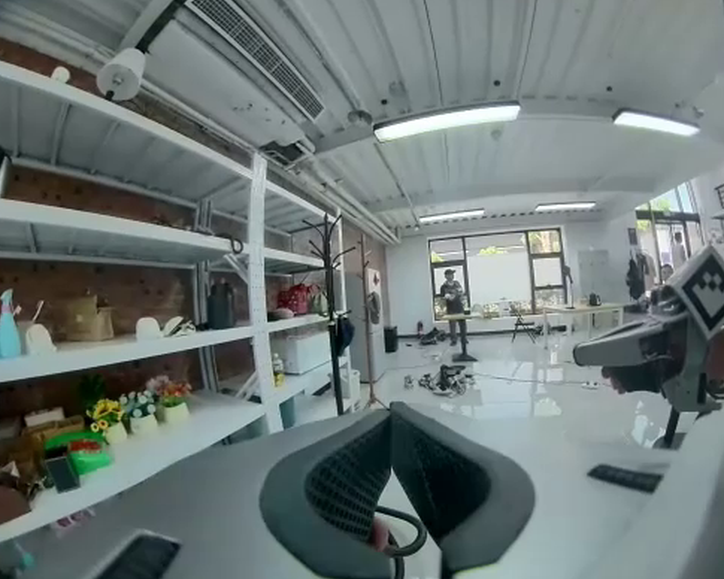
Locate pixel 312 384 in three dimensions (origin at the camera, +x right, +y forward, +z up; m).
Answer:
(-0.561, 2.372, -1.046)

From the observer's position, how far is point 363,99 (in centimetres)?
166.1

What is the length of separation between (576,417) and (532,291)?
13.522ft

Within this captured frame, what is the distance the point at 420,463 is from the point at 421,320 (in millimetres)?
5289

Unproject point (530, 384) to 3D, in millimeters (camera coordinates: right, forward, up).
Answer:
(1883, 2000, -1069)

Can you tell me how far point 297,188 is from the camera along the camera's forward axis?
101.23 inches

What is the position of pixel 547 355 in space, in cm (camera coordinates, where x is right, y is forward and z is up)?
(287.2, 275.0, -103.0)

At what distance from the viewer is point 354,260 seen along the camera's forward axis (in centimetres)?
386.7

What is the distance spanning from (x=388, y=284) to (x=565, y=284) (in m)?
4.368

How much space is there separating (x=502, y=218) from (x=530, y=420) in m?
4.799

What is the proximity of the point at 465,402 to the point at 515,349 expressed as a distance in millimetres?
2201

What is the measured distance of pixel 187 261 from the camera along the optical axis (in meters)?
1.216

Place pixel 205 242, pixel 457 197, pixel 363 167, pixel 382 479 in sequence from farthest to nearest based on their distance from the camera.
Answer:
pixel 457 197 → pixel 363 167 → pixel 205 242 → pixel 382 479

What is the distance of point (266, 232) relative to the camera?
6.640 ft

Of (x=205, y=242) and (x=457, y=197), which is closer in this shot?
(x=205, y=242)

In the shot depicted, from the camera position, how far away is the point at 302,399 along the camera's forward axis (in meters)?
2.038

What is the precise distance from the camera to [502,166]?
2.626 metres

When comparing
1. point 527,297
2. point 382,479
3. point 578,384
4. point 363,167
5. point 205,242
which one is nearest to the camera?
point 382,479

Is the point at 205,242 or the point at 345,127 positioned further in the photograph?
the point at 345,127

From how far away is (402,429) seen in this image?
89 millimetres

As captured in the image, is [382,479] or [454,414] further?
[454,414]

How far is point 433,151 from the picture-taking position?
2447mm

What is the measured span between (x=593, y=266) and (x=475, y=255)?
286.3 centimetres
